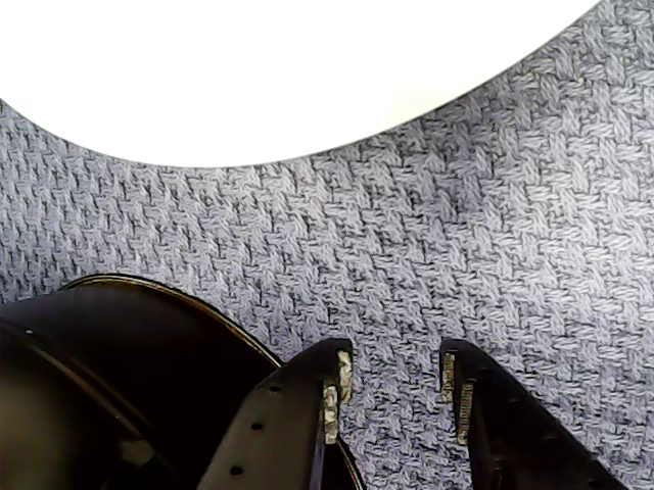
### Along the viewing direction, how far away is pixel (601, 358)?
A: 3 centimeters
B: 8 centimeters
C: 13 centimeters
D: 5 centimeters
C

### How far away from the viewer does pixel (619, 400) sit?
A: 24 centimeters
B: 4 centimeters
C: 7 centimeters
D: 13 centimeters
D

